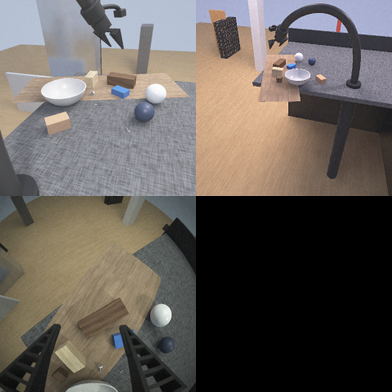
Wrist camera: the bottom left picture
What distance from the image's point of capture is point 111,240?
1434mm

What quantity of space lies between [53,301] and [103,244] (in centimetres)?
115.1

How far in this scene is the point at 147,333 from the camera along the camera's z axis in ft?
0.828

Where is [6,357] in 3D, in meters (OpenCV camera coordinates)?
(-1.575, 1.133, 0.836)

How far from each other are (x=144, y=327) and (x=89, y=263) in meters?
1.200

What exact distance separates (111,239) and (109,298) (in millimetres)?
1532

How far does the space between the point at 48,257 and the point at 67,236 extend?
49.9cm

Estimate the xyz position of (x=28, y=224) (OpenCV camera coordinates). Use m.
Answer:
(-1.542, -1.583, 1.331)

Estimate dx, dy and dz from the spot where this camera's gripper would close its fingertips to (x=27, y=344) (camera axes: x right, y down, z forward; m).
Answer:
(-0.205, 0.119, 0.108)

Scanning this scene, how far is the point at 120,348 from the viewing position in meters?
0.236

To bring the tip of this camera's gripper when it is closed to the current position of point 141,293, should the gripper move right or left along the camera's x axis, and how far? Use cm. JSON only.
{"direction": "right", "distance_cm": 14.2}

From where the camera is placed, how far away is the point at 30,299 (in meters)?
1.112

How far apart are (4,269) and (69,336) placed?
51.91 inches

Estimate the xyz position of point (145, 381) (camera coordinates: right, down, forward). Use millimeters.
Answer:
(31, 56, 37)

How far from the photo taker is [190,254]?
31.2 centimetres

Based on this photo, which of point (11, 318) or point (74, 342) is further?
point (11, 318)

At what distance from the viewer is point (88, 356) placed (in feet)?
0.730

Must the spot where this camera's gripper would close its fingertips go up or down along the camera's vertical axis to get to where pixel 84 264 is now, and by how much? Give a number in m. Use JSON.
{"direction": "up", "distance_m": 0.453}

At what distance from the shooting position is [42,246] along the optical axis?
1.289m

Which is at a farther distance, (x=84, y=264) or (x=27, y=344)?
(x=84, y=264)

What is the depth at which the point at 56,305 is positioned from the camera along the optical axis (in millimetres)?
1143

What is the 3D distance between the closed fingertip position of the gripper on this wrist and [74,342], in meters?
0.167

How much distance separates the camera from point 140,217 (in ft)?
5.688

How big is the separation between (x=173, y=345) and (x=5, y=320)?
1922mm
